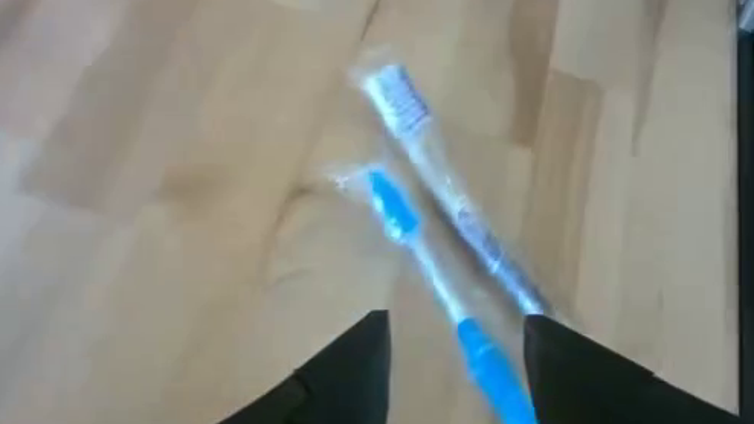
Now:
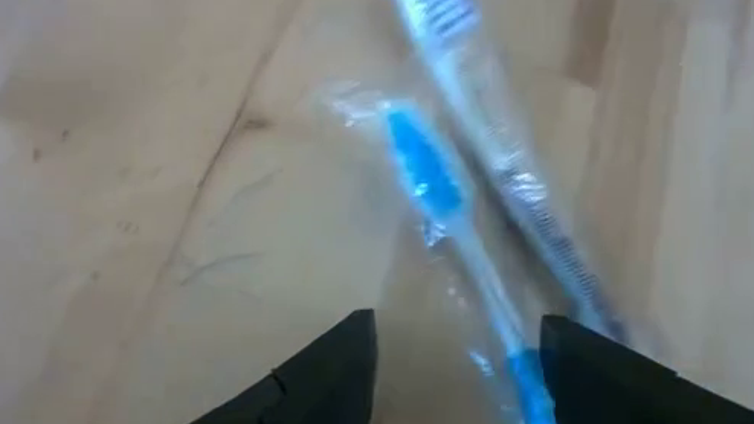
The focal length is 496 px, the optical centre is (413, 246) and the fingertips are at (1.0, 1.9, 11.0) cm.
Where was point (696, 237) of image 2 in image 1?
[611, 247]
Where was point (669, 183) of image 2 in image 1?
[589, 210]
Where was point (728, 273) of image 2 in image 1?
[636, 271]
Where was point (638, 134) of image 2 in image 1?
[565, 177]
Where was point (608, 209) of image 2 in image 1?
[543, 235]
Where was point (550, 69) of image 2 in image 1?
[496, 137]
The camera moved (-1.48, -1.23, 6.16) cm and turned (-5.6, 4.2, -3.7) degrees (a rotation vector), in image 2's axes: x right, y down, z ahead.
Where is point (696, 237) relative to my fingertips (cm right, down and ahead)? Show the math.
Match in image 1: (611, 247)
Lens distortion: small
With the camera's turn undone = (611, 247) rotated by (5.6, -4.2, 3.7) degrees = (572, 210)
Shift in x = 572 - 696 = -124 px
Pixels from centre = 572 - 413 = 159 px
Depth = (focal length * move right - pixels from centre * move ahead) / shift = (496 * (-1.48) - 159 * 6.16) / (-124) = (-734.08 - 979.44) / (-124) = -1713.52 / (-124) = 13.8 cm
Right of the camera = (x - centre x) * depth / focal length = (696 - 413) * 13.8 / 496 = 7.9 cm
Down from the camera = (y - centre y) * depth / focal length = (237 - 246) * 13.8 / 496 = -0.3 cm
From the fingertips = (right, down, depth) - fingertips = (7.9, -0.3, 13.8) - (1.0, 1.9, 11.0) = (6.9, -2.2, 2.8) cm
Is that point where the fingertips would close? no
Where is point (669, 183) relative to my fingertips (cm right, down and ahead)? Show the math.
Match in image 1: (589, 210)
Lens distortion: small
With the camera's turn undone = (589, 210) rotated by (5.6, -4.2, 3.7) degrees = (554, 172)
Shift in x = 554 - 669 = -115 px
Pixels from centre = 554 - 413 = 141 px
Depth = (focal length * move right - pixels from centre * move ahead) / shift = (496 * (-1.48) - 141 * 6.16) / (-115) = (-734.08 - 868.56) / (-115) = -1602.64 / (-115) = 13.9 cm
Right of the camera = (x - centre x) * depth / focal length = (669 - 413) * 13.9 / 496 = 7.2 cm
Down from the camera = (y - centre y) * depth / focal length = (183 - 246) * 13.9 / 496 = -1.8 cm
From the fingertips = (right, down, depth) - fingertips = (7.2, -1.8, 13.9) - (1.0, 1.9, 11.0) = (6.2, -3.7, 2.9) cm
Is that point where the fingertips would close? no
